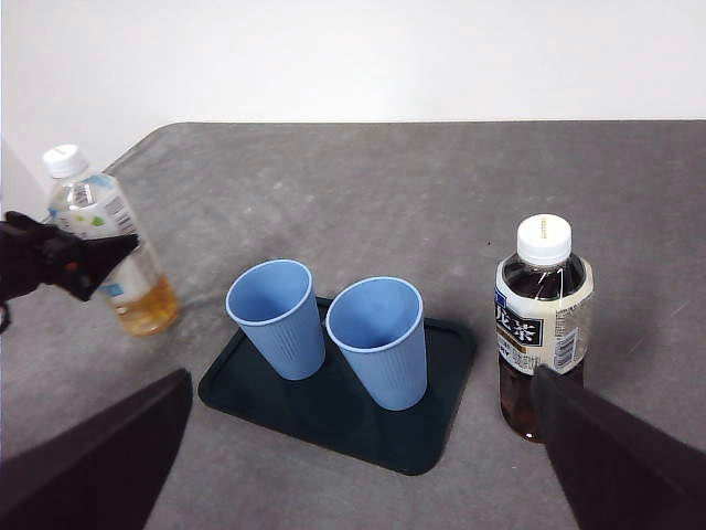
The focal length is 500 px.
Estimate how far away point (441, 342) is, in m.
0.506
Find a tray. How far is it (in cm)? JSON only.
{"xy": [327, 409], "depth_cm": 47.9}
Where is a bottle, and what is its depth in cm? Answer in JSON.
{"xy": [543, 282], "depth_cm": 30.6}
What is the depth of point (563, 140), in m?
0.714
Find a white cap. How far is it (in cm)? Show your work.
Location: (545, 232)
Edges: (544, 214), (544, 265)
Span in the image = 265 - 214 = 51 px
True span ~ 3.2 cm
Distance = focal length * true span / span in the image = 500 * 3.2 / 51 = 31.4 cm
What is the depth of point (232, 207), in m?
0.782
